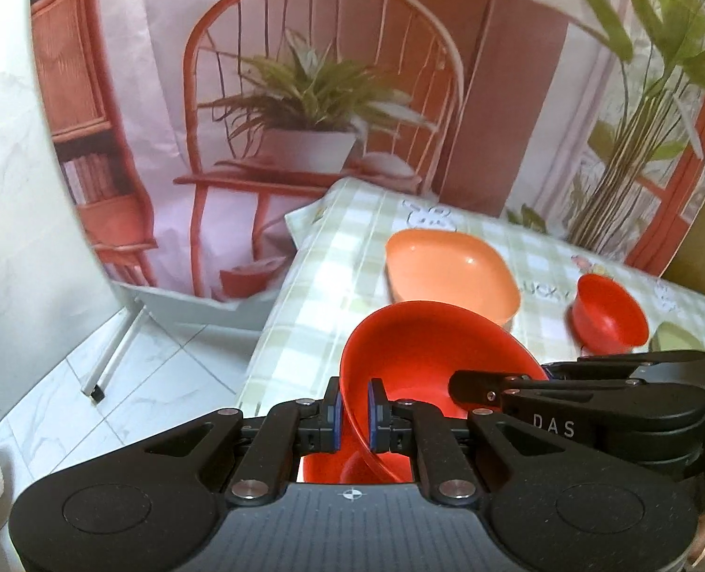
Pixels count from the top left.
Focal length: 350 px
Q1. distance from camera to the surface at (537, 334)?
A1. Roughly 33.1 cm

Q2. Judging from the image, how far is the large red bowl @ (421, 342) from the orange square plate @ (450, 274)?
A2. Roughly 18.9 cm

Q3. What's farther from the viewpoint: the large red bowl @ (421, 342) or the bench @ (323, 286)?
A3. The bench

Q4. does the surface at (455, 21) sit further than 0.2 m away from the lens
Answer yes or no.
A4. Yes

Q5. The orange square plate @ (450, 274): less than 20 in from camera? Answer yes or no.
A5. Yes

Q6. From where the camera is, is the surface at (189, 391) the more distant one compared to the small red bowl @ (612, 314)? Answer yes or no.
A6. Yes

